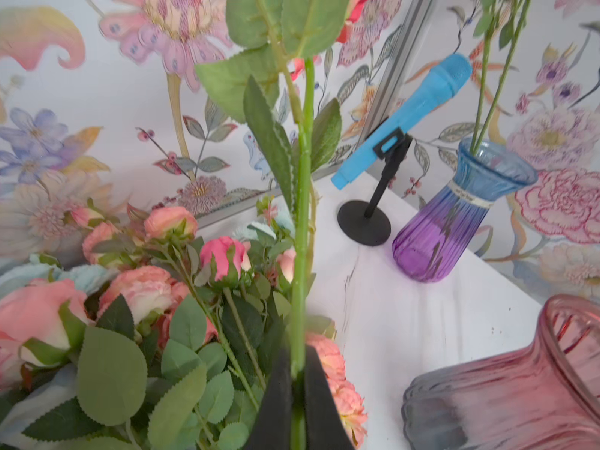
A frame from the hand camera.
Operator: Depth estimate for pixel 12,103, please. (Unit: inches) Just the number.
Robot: 8.9
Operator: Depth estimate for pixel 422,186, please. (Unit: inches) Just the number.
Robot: 25.4
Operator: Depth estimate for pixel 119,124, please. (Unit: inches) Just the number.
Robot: 11.5
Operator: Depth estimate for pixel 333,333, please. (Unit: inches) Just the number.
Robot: 13.3
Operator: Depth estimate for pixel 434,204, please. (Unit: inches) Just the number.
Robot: 15.7
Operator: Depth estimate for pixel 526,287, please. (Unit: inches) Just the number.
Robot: 22.0
